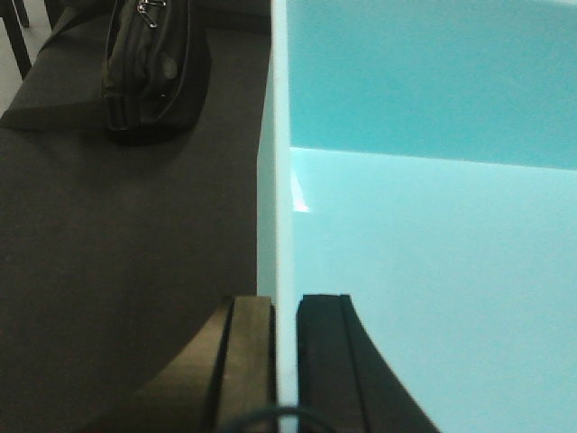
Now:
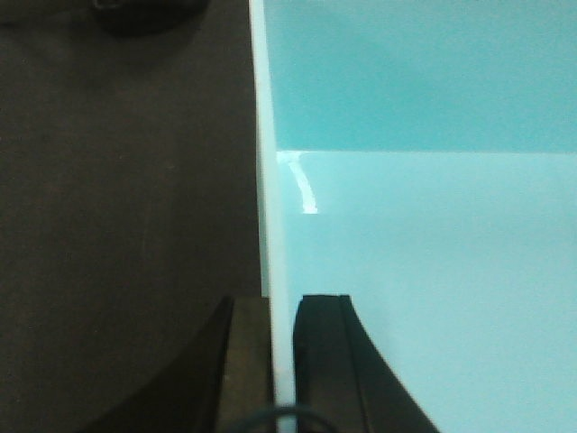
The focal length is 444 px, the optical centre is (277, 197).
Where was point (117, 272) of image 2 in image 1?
[114, 350]
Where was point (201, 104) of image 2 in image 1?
[193, 202]
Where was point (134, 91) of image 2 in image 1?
[136, 190]
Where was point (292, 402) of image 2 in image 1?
moved
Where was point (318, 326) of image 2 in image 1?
on the gripper
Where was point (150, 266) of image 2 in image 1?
[143, 345]
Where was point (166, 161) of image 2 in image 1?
[160, 251]
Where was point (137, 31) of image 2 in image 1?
[141, 139]
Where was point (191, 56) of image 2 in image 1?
[186, 161]
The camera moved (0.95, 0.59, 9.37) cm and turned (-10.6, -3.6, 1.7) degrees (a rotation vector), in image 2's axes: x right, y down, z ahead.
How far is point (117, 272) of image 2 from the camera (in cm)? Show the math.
Same point in image 1: (114, 350)
Lens distortion: small
Without the rotation = (114, 350) rotated by (10.6, 3.6, -1.7) degrees = (155, 265)
Parallax in x = 155 - 117 = 38 px
Pixels from centre = 155 - 277 = -122 px
Depth = (focal length × move right - pixels from centre × move ahead) / parallax = (444 × 0.95 - (-122) × 9.37) / 38 = (421.8 - (-1143.14)) / 38 = 1564.94 / 38 = 41.2 cm
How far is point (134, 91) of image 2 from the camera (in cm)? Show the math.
Same point in image 1: (136, 190)
Lens distortion: small
Without the rotation = (136, 190) rotated by (10.6, 3.6, -1.7) degrees = (162, 111)
Parallax in x = 162 - 134 = 28 px
Pixels from centre = 162 - 277 = -115 px
Depth = (focal length × move right - pixels from centre × move ahead) / parallax = (444 × 0.95 - (-115) × 9.37) / 28 = (421.8 - (-1077.55)) / 28 = 1499.35 / 28 = 53.5 cm
